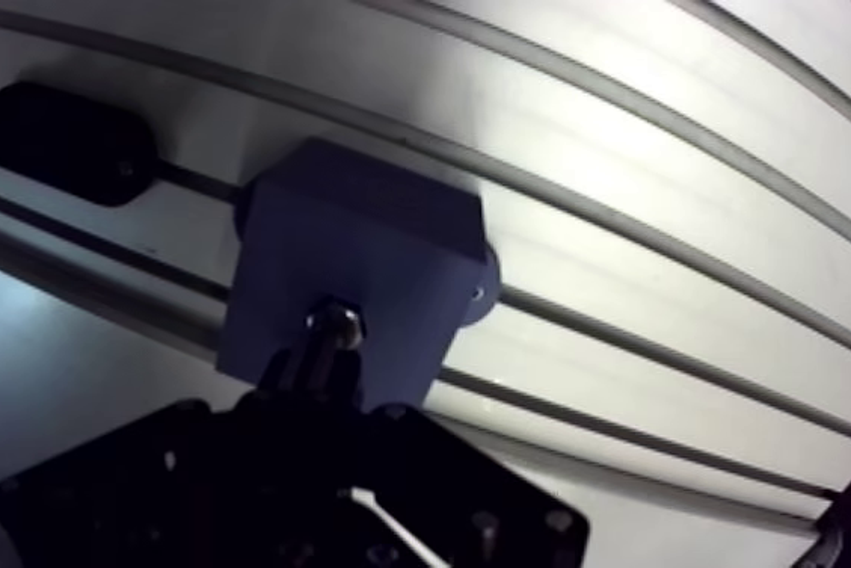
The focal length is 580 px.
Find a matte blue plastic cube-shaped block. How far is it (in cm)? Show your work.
Position in the image: (364, 237)
Edge pixels: (241, 251), (468, 302)
Size in pixels = sqrt((468 - 241)^2 + (302 - 251)^2) = 233 px
Actual size: about 7.4 cm
Depth = focal length * actual size / size in pixels = 580 * 7.4 / 233 = 18.4 cm
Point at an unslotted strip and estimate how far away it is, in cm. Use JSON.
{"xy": [263, 88], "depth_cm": 22.7}
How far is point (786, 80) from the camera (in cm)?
20.0
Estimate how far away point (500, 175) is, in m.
0.237
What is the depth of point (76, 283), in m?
0.267
